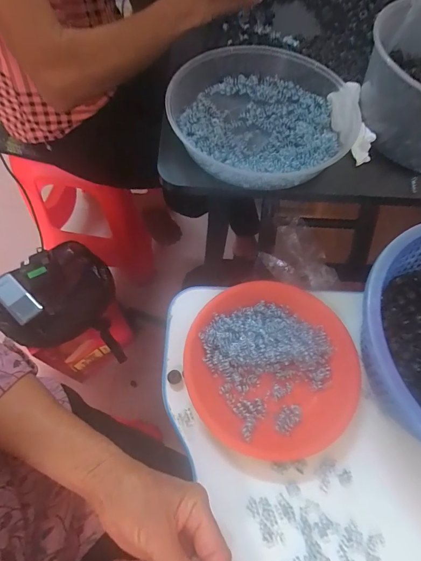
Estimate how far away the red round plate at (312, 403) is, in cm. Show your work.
Edges: (272, 281), (272, 461)
True size ≈ 20.8 cm
Size in pixels = 461 − 281 = 180 px
Focal length ≈ 330 px
Distance = focal length × true size / size in pixels = 330 × 20.8 / 180 = 38.1 cm
